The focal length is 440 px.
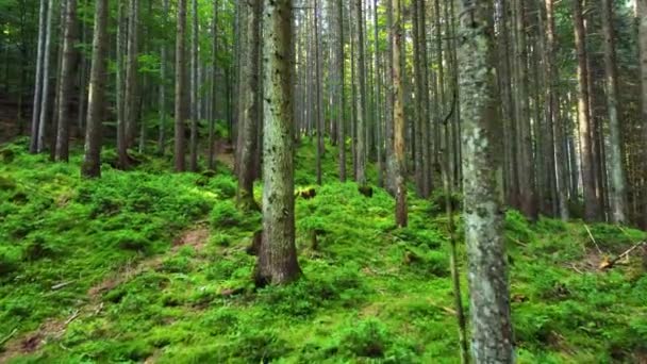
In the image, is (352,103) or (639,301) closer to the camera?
(639,301)

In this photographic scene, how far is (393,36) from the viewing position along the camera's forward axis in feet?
35.9

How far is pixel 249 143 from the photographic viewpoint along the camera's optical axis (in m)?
10.1

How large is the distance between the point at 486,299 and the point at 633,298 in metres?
5.48

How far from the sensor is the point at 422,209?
43.6ft

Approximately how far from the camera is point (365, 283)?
23.1 feet

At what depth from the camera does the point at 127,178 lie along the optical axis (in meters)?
11.5

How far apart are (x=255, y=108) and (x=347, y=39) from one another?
2847cm

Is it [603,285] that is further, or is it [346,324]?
[603,285]

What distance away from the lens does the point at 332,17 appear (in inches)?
1218

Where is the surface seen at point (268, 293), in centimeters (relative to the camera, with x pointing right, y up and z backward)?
(-76, -155, -614)

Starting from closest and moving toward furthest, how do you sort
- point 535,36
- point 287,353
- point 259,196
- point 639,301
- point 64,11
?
point 287,353, point 639,301, point 259,196, point 64,11, point 535,36

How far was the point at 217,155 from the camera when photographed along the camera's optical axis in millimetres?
25719

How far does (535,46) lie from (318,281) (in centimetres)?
2000

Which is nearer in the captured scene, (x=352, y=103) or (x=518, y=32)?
(x=518, y=32)

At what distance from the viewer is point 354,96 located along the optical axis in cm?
2177

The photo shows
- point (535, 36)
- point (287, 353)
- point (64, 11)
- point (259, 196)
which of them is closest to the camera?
point (287, 353)

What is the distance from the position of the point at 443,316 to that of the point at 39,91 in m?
20.3

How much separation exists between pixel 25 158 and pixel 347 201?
1149cm

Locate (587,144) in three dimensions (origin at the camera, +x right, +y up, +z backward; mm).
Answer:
(9240, 1320, -15367)

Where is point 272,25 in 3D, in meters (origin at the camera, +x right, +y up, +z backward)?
(-0.75, 2.32, -6.49)

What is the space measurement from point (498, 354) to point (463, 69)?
6.95 ft

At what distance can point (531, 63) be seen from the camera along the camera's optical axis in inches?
966
